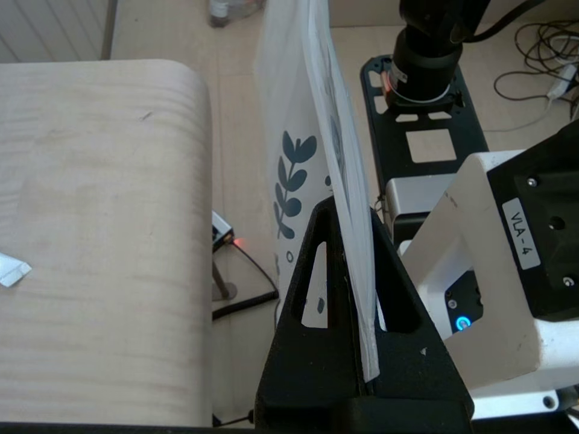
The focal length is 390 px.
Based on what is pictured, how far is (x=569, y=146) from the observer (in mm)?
201

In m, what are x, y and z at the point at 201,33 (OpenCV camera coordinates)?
(-0.372, -0.787, 1.722)

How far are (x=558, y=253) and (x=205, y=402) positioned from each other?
236 millimetres

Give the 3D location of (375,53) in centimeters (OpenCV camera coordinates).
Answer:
(33.0, -62.3, 149.3)

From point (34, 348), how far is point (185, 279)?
3.98 inches

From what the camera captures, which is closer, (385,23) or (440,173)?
(440,173)

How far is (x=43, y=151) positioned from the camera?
0.33 meters

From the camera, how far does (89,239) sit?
295 mm

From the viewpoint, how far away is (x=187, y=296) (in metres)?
0.29

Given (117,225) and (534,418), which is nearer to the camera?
(117,225)

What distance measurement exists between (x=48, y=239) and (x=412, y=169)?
0.41 m

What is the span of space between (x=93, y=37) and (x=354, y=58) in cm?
100.2

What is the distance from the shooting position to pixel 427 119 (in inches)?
21.69

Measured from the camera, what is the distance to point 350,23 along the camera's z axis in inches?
60.26

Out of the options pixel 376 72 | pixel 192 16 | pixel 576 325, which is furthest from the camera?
pixel 192 16

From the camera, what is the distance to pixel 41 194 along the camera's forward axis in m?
0.31

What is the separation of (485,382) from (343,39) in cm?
149.7

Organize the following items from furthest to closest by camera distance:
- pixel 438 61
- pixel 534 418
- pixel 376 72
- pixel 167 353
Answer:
pixel 376 72 > pixel 438 61 > pixel 534 418 > pixel 167 353

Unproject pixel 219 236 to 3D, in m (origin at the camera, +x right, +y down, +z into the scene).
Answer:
(-0.186, 0.053, 1.088)

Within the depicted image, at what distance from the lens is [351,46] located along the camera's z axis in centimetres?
149.6

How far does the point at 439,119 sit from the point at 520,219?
379 mm

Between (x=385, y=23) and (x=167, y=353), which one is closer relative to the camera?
(x=167, y=353)

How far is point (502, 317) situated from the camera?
0.738ft
